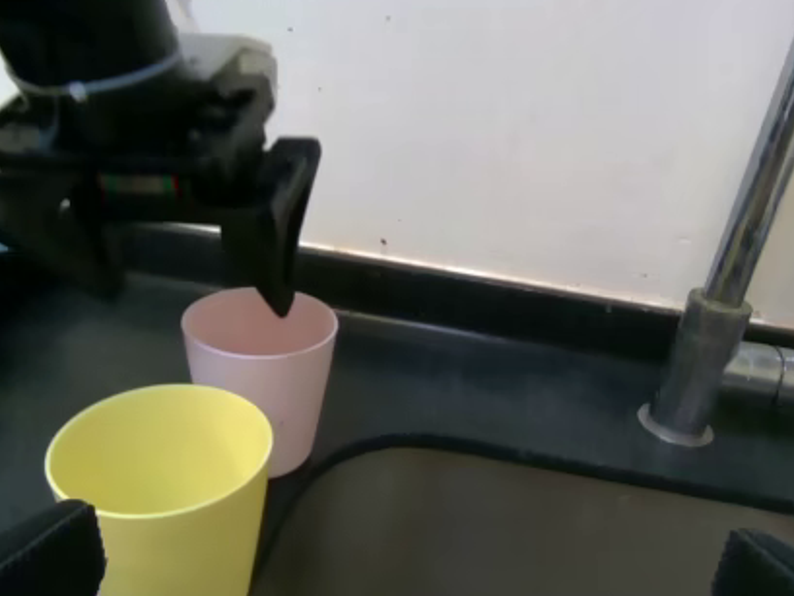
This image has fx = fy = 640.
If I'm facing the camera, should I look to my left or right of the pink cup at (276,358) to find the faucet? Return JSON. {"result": "left"}
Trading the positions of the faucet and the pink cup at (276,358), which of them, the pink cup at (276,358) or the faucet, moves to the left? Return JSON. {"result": "the faucet"}
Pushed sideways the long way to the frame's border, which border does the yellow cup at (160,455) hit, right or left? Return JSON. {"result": "right"}
